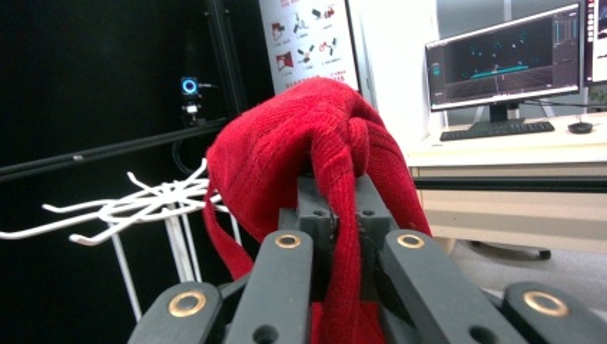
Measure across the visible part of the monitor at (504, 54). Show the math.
Real span ≈ 33.4 cm
Opposite edges: (499, 24), (512, 102)
Span in pixels = √((512 - 499)² + (102 - 24)²) = 79 px
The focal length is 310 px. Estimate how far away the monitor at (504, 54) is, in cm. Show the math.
Depth = focal length × real span / span in pixels = 310 × 33.4 / 79 = 131.1 cm
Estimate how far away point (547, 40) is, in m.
1.233
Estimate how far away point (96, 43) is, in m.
1.111
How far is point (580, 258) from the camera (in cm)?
151.8
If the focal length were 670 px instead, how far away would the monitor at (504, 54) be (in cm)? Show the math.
Depth = focal length × real span / span in pixels = 670 × 33.4 / 79 = 283.3 cm
